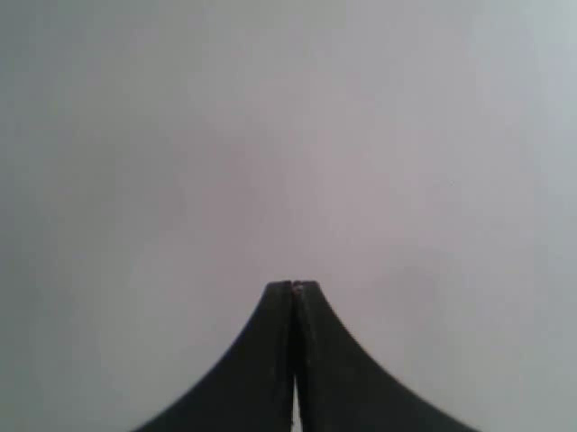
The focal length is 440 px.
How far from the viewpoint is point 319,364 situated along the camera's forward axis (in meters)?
0.077

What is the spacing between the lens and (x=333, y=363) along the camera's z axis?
77mm

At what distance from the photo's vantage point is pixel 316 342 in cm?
8.4

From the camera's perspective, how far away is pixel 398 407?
6.3 centimetres
